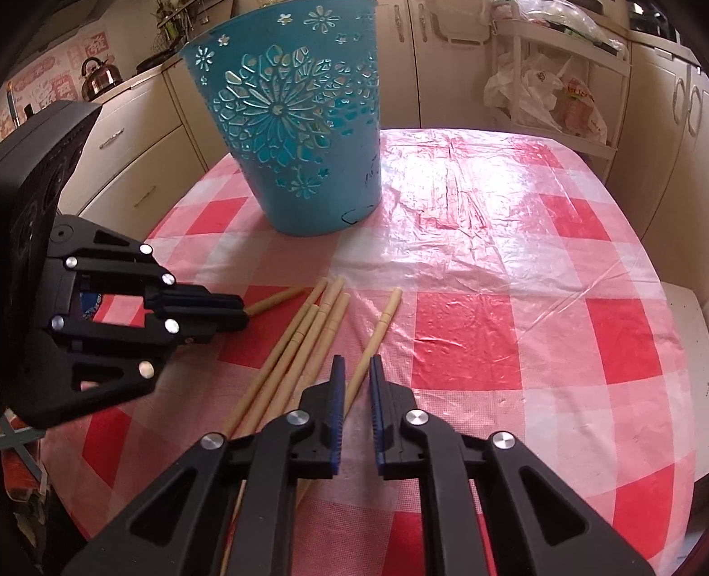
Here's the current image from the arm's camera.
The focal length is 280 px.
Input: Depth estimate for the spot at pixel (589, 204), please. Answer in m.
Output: 0.179
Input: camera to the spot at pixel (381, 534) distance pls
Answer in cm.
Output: 8.0
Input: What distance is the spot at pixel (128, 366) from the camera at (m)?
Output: 0.085
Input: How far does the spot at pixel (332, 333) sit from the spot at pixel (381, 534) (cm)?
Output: 10.5
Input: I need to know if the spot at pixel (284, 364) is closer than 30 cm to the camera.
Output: Yes.
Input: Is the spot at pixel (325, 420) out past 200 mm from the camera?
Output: No.
